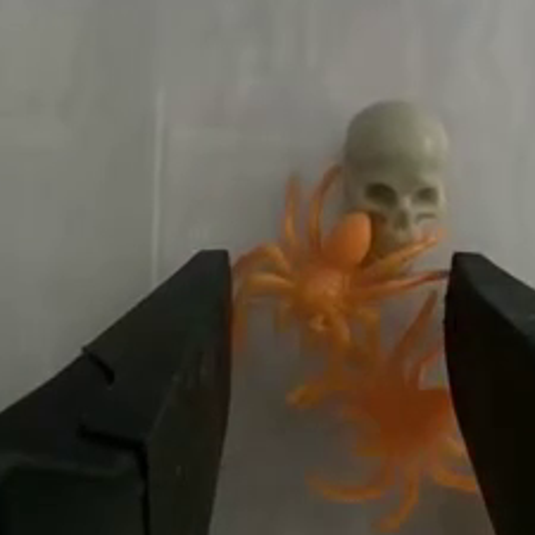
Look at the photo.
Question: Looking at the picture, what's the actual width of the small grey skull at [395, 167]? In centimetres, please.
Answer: ~1.6cm

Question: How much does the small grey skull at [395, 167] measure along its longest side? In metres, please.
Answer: ~0.023m

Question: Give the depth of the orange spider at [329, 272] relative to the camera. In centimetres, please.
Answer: ~11.2cm

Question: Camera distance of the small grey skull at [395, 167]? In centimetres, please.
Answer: ~11.6cm

